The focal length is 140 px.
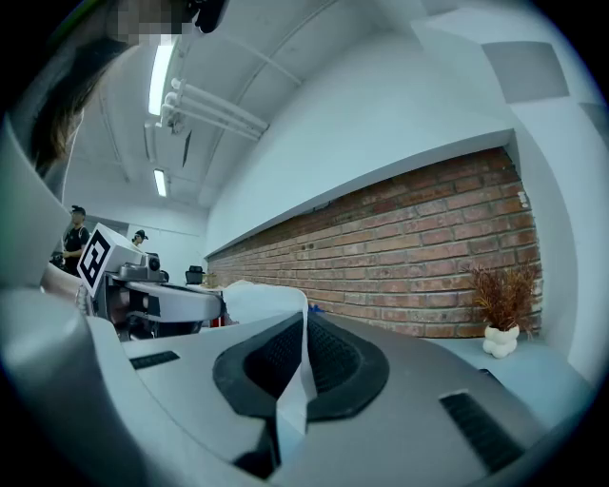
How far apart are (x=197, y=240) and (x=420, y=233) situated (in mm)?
4893

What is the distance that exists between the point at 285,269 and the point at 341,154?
82.0 centimetres

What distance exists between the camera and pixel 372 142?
52.9 centimetres

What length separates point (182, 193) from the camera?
3357mm

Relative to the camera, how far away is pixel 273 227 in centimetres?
124.9

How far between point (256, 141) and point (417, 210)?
2.115 m

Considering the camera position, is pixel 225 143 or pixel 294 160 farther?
pixel 225 143

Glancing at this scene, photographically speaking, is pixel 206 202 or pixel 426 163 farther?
pixel 206 202

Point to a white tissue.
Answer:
(259, 302)

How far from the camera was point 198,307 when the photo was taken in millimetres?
113

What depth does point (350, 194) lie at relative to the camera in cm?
73.7

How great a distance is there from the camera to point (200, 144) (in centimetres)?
197.5

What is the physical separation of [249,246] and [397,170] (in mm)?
1527

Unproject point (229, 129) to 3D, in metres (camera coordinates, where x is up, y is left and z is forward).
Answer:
(1.508, 1.030, 1.492)

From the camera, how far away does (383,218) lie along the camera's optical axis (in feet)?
1.959

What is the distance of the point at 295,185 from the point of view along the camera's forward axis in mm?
882

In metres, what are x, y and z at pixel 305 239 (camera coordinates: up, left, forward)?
(0.022, 0.006, 0.937)

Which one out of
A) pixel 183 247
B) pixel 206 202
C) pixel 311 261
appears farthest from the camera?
pixel 206 202
